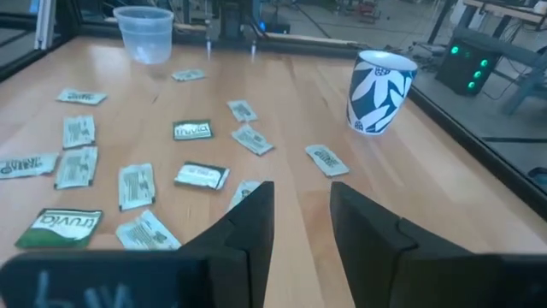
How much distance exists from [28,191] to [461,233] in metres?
0.44

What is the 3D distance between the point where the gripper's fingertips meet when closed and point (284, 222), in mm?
173

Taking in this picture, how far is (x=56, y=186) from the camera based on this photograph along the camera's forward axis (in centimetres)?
27.2

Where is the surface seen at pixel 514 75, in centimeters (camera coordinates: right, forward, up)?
(270.3, 308.6, 86.0)

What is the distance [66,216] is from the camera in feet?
0.81

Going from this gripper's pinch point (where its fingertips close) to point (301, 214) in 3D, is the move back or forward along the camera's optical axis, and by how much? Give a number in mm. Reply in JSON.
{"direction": "forward", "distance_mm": 175}

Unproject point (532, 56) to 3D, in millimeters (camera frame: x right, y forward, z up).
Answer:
(2542, 2708, 945)

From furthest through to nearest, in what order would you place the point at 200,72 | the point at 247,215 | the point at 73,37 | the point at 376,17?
the point at 376,17, the point at 73,37, the point at 200,72, the point at 247,215

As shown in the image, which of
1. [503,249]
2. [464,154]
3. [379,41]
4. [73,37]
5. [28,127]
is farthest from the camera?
[379,41]

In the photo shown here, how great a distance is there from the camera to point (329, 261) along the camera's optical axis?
246mm

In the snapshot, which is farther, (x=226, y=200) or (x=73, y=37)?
(x=73, y=37)

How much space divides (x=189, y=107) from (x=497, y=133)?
285.4cm

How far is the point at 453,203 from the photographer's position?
1.071 ft

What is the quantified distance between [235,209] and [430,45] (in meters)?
4.61

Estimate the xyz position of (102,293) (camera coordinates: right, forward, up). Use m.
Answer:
(-0.023, 0.037, -0.019)

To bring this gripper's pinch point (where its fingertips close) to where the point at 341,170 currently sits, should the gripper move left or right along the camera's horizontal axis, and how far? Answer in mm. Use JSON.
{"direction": "right", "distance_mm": 75}

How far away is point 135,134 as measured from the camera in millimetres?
357

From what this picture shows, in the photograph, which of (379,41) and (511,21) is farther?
(379,41)

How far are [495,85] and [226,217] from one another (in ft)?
13.42

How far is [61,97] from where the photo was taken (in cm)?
40.7

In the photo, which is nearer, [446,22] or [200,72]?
[200,72]

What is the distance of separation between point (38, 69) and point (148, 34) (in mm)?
192

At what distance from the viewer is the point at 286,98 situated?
1.626 ft

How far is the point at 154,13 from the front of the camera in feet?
1.83

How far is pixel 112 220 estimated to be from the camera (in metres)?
0.25

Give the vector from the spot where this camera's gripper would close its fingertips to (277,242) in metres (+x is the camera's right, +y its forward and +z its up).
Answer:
(-0.006, 0.145, -0.064)

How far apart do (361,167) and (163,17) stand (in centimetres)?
48.5
